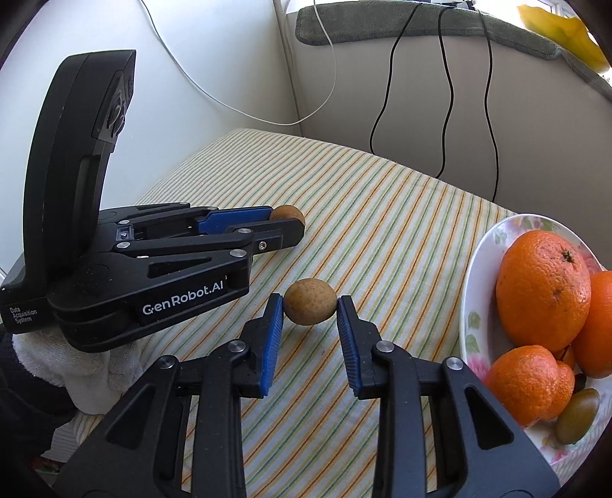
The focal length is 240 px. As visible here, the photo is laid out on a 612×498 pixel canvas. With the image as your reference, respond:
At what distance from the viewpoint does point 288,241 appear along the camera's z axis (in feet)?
0.483

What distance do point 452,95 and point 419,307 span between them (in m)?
0.290

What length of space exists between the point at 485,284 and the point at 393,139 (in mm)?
314

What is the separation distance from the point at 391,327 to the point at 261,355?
0.086 m

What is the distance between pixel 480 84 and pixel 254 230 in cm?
33.1

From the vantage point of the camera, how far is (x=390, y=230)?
17.2cm

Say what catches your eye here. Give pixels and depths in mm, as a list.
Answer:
- flowered plate [471, 292]: 100 mm
- tan fruit [310, 302]: 110 mm

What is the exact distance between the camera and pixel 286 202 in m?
0.211

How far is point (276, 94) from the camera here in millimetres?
397

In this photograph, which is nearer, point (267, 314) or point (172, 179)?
point (267, 314)

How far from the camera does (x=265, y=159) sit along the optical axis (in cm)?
26.6

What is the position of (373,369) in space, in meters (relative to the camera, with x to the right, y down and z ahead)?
(0.022, 0.042, 0.068)

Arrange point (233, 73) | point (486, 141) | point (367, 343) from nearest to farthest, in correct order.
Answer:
point (367, 343), point (486, 141), point (233, 73)

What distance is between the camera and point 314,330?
0.443 ft

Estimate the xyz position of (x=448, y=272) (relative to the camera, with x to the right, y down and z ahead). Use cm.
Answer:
(9.7, 2.1, 14.1)

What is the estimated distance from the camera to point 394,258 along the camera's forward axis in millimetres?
157

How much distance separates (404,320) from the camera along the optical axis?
12.9 cm

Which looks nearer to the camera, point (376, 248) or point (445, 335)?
point (445, 335)
